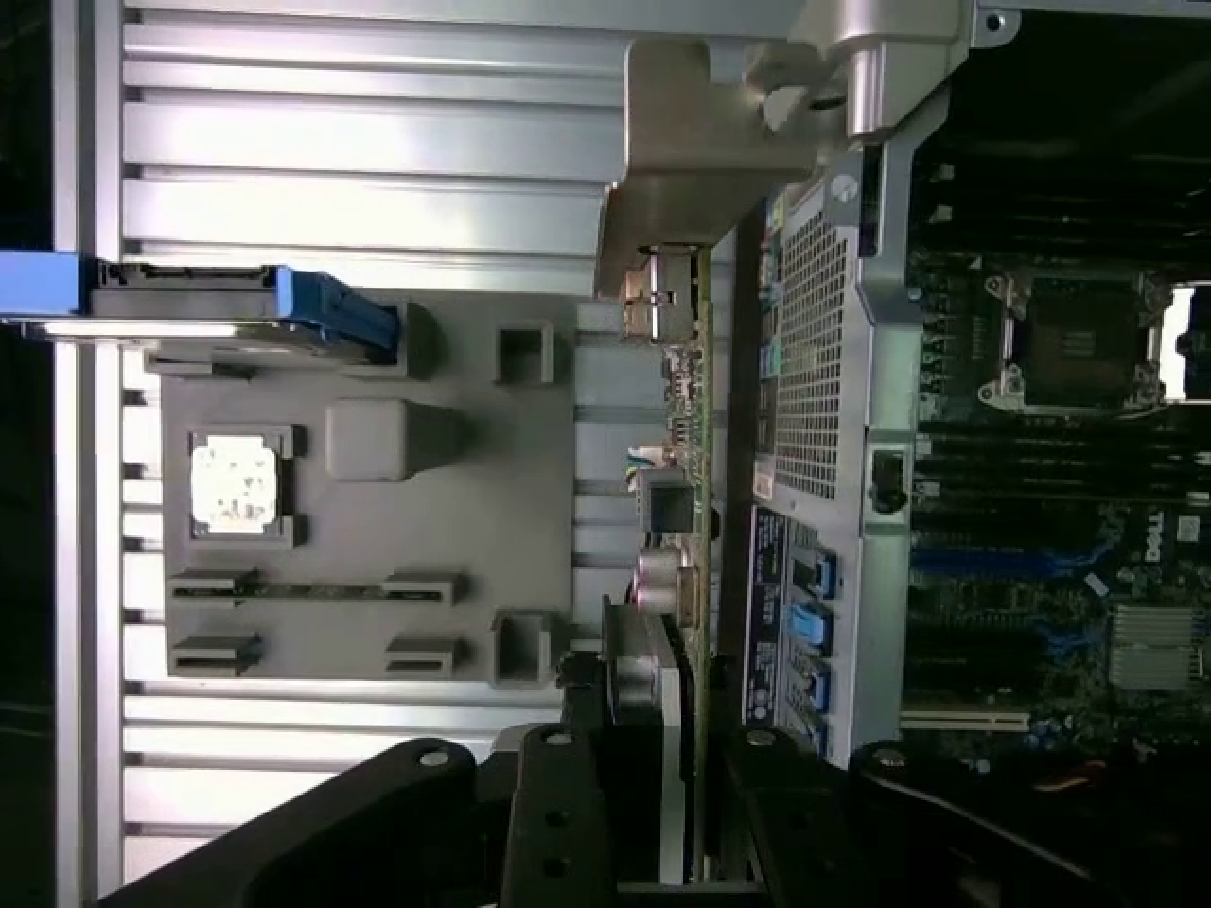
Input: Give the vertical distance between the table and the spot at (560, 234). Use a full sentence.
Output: The spot at (560, 234) is 0.0 centimetres above the table.
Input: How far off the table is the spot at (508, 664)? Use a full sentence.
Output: The spot at (508, 664) is 3.0 centimetres above the table.
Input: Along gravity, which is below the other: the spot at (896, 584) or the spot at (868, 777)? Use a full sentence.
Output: Of the spot at (896, 584) and the spot at (868, 777), the spot at (896, 584) is lower.
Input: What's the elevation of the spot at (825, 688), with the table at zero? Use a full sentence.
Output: Relative to the table, the height of the spot at (825, 688) is 14.4 centimetres.
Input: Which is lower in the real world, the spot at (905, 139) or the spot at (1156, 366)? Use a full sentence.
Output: Of the spot at (905, 139) and the spot at (1156, 366), the spot at (1156, 366) is lower.
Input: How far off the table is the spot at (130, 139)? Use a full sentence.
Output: Relative to the table, the height of the spot at (130, 139) is 0.0 centimetres.
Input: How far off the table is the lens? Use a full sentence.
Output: The lens's height over the table is 40.0 centimetres.
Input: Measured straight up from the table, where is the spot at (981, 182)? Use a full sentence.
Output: The spot at (981, 182) is 1.7 centimetres above the table.
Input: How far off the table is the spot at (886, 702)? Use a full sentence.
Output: The spot at (886, 702) is 16.5 centimetres above the table.
